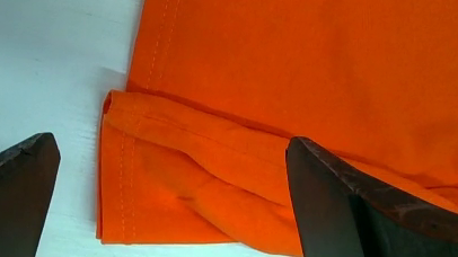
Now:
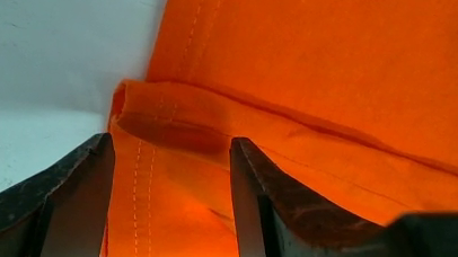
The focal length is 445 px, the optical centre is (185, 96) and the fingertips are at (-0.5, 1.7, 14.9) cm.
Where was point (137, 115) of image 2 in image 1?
[120, 118]
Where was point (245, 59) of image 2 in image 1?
[192, 76]
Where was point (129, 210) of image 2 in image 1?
[117, 196]
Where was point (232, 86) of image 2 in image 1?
[186, 96]
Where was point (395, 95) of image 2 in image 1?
[301, 100]
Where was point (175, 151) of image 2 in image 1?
[149, 147]
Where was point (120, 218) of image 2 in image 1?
[110, 202]
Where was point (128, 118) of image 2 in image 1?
[113, 120]
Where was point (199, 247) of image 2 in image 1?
[171, 229]
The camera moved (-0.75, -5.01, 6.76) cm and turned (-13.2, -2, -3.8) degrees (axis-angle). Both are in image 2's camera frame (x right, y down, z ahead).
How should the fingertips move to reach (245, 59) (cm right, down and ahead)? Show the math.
Match in image 1: (192, 76)
Lens distortion: small
Corrected for the turn = (192, 76) rotated by (13.2, 2, 3.8) degrees = (213, -29)
Shift in y = -29 - 59 = -88 px
Pixels from centre = -29 - 96 = -125 px
Depth = (focal length · move down - pixels from centre · move ahead) / shift = (445 · (-5.01) - (-125) · 6.76) / (-88) = (-2229.45 - (-845)) / (-88) = -1384.45 / (-88) = 15.7 cm
Right of the camera = (x - centre x) · depth / focal length = (245 - 185) · 15.7 / 445 = 2.1 cm
Down from the camera = (y - centre y) · depth / focal length = (59 - 96) · 15.7 / 445 = -1.3 cm
From the fingertips = (right, down, depth) - fingertips = (2.1, -1.3, 15.7) - (-0.5, 1.7, 14.9) = (2.6, -3.0, 0.8) cm
Between the fingers? no
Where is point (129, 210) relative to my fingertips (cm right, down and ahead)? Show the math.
Match in image 1: (117, 196)
Lens distortion: small
Corrected for the turn = (117, 196) rotated by (13.2, 2, 3.8) degrees = (131, 88)
Shift in y = 88 - 210 = -122 px
Pixels from centre = 88 - 96 = -8 px
Depth = (focal length · move down - pixels from centre · move ahead) / shift = (445 · (-5.01) - (-8) · 6.76) / (-122) = (-2229.45 - (-54.08)) / (-122) = -2175.37 / (-122) = 17.8 cm
Right of the camera = (x - centre x) · depth / focal length = (129 - 185) · 17.8 / 445 = -2.2 cm
Down from the camera = (y - centre y) · depth / focal length = (210 - 96) · 17.8 / 445 = 4.6 cm
From the fingertips = (right, down, depth) - fingertips = (-2.2, 4.6, 17.8) - (-0.5, 1.7, 14.9) = (-1.7, 2.9, 2.9) cm
Between the fingers? no
